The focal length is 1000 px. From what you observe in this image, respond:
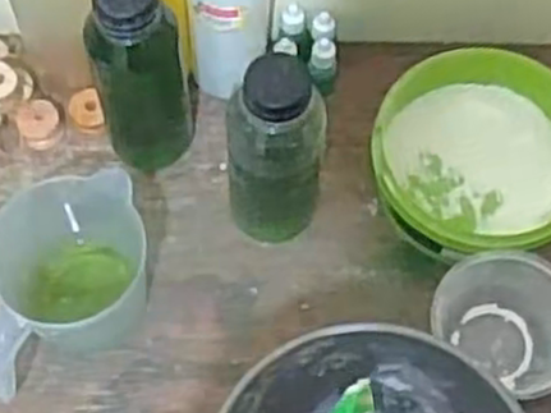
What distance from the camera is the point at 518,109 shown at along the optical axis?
76.9cm

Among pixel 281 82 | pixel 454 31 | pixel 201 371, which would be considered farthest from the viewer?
pixel 454 31

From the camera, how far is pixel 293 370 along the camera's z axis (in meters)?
0.641

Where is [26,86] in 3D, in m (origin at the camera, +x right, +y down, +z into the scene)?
(-0.195, -0.094, 0.780)

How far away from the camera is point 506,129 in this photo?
771mm

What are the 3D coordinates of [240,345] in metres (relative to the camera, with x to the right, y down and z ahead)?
(-0.025, 0.101, 0.721)

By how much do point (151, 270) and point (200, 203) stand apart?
0.064m

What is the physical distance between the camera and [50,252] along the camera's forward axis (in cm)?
74.0

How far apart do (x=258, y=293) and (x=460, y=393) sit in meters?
0.171

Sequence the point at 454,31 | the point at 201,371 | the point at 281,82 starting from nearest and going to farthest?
the point at 281,82
the point at 201,371
the point at 454,31

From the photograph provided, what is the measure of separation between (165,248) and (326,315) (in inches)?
5.10

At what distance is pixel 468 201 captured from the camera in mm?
765

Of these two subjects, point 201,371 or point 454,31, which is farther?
point 454,31

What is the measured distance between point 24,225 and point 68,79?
13.9 centimetres

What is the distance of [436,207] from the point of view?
762mm

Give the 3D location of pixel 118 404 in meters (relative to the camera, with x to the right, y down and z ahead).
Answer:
(-0.111, 0.140, 0.700)

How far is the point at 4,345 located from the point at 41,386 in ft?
0.237

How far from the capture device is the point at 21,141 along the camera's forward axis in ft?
2.526

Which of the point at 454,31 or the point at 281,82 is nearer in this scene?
the point at 281,82

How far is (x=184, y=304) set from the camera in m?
0.731

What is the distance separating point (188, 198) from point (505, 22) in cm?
30.9

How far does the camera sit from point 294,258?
2.443 feet
